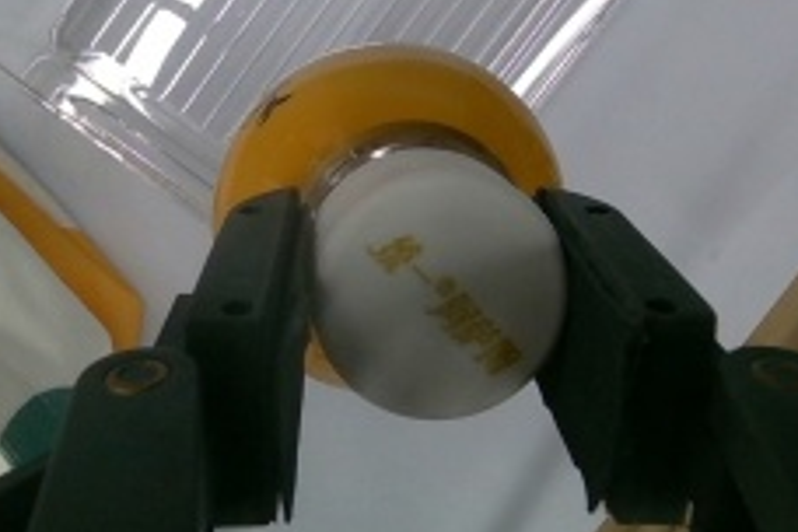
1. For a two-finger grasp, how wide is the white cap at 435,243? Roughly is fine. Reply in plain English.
I'd say 3 cm.
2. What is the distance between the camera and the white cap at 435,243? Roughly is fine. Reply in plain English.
About 9 cm from the camera.
